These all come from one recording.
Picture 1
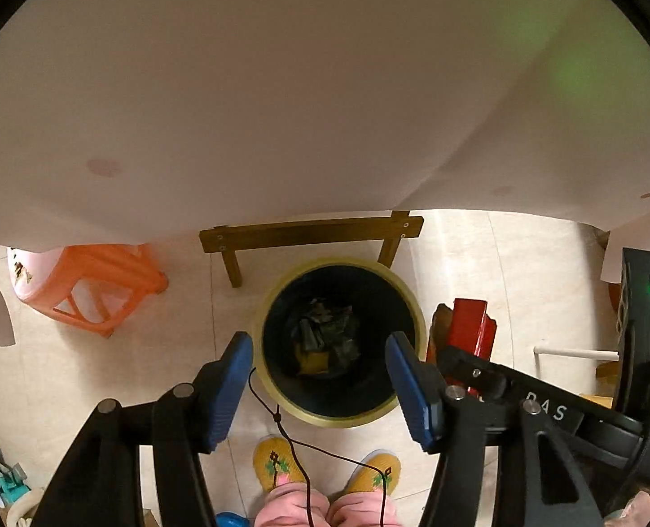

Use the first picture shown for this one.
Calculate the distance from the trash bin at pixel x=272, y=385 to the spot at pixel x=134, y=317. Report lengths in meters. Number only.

0.447

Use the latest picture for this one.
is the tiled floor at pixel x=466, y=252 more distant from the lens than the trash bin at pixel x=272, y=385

Yes

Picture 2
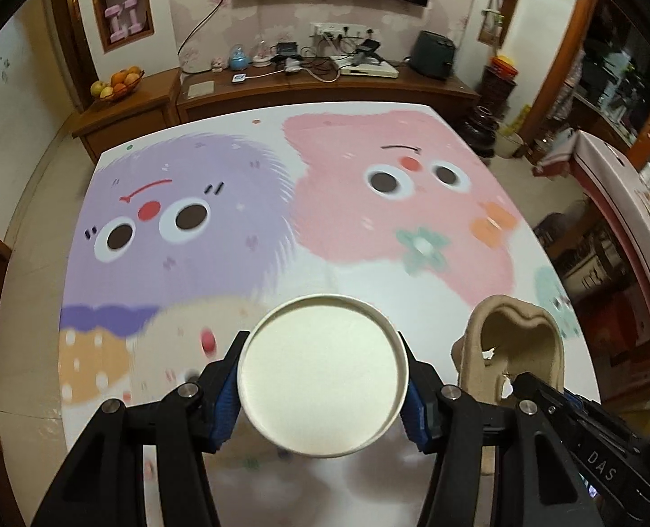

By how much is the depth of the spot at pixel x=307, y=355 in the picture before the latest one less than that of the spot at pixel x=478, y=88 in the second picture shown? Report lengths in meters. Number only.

0.911

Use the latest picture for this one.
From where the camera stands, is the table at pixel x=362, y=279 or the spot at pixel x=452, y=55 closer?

table at pixel x=362, y=279

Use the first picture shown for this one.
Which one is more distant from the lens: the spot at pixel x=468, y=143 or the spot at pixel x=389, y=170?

spot at pixel x=389, y=170

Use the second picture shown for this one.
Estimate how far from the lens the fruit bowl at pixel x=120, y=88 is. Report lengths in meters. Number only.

0.746

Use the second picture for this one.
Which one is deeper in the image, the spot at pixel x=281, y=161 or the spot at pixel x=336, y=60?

spot at pixel x=336, y=60

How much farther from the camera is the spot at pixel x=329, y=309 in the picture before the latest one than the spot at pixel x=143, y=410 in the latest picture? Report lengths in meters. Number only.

0.473

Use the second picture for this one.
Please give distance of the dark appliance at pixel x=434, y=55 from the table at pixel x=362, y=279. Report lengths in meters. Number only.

1.678

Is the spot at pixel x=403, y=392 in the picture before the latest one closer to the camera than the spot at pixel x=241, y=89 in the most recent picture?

Yes

